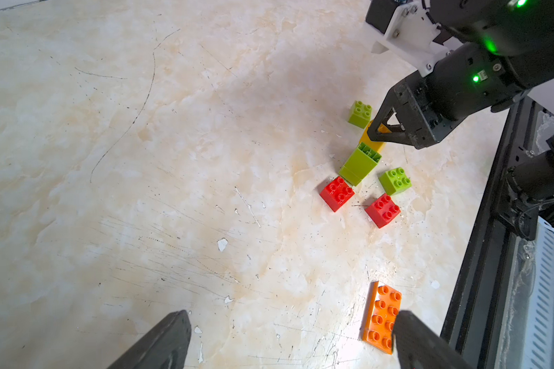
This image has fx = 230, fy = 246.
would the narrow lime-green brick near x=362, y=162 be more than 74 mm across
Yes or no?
No.
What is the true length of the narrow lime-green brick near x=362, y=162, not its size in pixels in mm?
Around 53 mm.
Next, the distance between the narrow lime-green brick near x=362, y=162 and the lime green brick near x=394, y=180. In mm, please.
Around 73 mm.
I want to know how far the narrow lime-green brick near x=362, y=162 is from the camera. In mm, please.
Around 298 mm.
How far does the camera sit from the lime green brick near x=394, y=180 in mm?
Around 337 mm.
